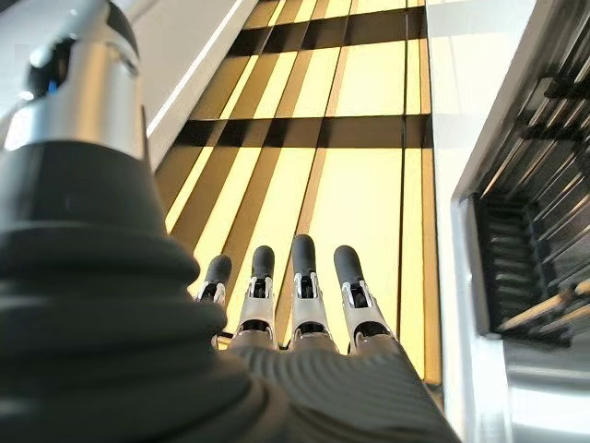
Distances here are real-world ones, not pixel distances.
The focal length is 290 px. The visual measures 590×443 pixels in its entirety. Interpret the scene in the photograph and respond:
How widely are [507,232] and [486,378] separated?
0.191m

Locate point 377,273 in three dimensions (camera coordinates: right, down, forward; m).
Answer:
(0.210, 0.141, 0.597)

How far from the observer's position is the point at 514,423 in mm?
326

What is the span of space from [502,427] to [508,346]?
0.088 metres

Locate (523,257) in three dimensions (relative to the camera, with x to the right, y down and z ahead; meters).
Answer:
(0.323, 0.068, 0.383)

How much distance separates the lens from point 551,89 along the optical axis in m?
0.283

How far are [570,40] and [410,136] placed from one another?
0.496 metres

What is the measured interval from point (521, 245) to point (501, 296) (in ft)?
0.268

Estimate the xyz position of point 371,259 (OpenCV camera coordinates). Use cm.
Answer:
(20.4, 11.6, 61.6)

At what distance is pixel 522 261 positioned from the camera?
38.0 cm

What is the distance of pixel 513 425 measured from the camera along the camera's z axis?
326mm

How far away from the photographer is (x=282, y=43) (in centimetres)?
116.5

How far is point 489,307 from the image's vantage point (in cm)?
36.1

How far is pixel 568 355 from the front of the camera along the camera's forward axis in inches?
13.10

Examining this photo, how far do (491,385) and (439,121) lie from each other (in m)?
0.500

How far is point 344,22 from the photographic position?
3.537 ft

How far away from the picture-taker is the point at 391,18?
1.031 meters
